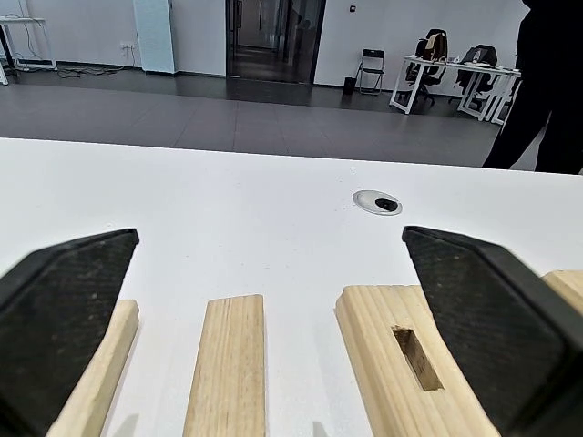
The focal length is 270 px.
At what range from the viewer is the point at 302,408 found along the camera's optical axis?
0.15m

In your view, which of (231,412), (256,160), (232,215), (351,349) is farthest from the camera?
(256,160)

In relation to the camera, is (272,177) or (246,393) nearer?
(246,393)

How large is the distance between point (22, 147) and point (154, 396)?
0.44 m

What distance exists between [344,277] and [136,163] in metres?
0.33

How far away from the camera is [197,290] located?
0.700 feet

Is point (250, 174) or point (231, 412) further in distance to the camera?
point (250, 174)

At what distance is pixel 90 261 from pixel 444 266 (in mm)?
95

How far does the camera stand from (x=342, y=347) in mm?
186

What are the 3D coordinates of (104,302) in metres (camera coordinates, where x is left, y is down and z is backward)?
(0.051, 0.021, -0.077)

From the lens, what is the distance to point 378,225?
325 mm

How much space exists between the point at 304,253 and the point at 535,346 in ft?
0.72

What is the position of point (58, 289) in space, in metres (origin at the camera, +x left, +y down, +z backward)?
(0.051, 0.014, -0.062)

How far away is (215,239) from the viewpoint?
268mm

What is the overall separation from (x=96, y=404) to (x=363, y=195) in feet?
1.14

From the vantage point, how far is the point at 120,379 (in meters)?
0.15

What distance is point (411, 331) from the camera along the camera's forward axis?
0.17 metres

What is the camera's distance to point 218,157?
43.2cm

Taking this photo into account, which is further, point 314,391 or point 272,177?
point 272,177

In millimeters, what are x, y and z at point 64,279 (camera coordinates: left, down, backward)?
(51, 12, -64)

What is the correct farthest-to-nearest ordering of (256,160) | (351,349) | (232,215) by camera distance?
(256,160), (232,215), (351,349)

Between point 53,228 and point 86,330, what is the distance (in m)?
0.25

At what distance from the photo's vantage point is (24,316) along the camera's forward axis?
0.05 m
